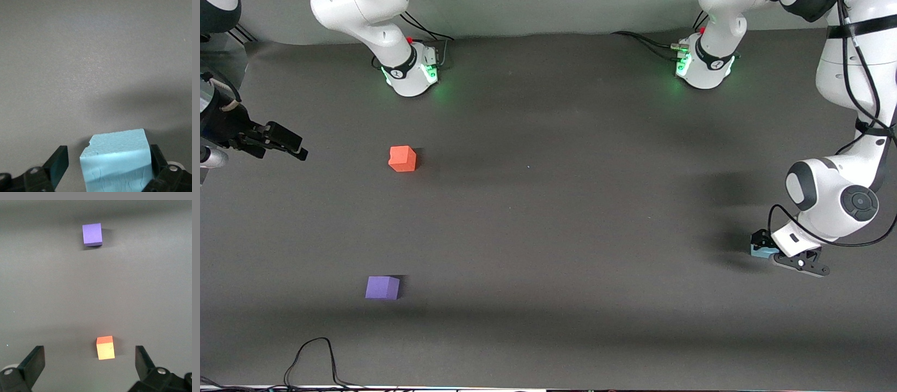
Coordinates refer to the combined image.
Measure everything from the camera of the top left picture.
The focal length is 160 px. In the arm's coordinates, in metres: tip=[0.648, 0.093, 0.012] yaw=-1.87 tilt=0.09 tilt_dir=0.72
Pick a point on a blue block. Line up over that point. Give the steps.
Blue block: at (117, 162)
Spot straight below the gripper: (109, 156)
Error right in the image ~ 0.011 m
Error up in the image ~ 0.014 m (measured parallel to the ground, though from here the point appears below the landing spot)
Image right, in the arm's axes = (cos(yaw), sin(yaw)) = (cos(-1.87), sin(-1.87)) = (-0.295, -0.956)
Image up, in the arm's axes = (-sin(yaw), cos(yaw)) = (0.956, -0.295)
Move = error right * image right + error up * image up = 0.011 * (-0.295, -0.956) + 0.014 * (0.956, -0.295) = (0.010, -0.015) m
Target = tip + move = (0.648, 0.093) + (0.010, -0.015) = (0.658, 0.078) m
Length of the move = sqrt(0.010**2 + (-0.015)**2) = 0.018 m
Already lined up (within 0.02 m)? 0.018 < 0.02, so yes
